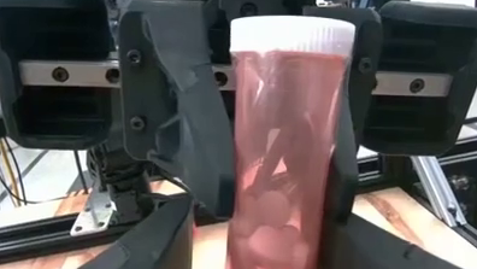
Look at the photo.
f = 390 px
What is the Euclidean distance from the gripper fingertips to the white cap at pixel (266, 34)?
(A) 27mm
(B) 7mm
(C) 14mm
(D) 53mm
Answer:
D
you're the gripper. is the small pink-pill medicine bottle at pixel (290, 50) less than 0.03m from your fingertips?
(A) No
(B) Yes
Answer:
A
